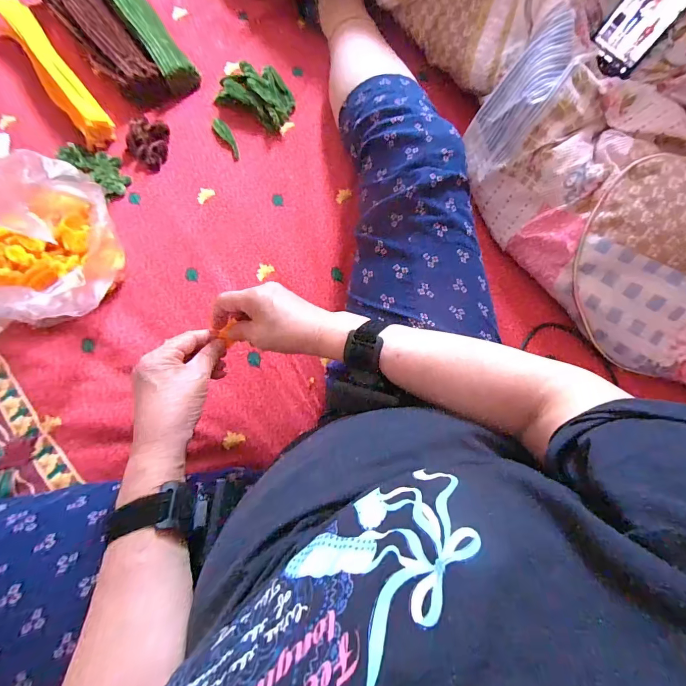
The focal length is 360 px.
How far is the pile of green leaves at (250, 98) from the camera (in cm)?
56.9
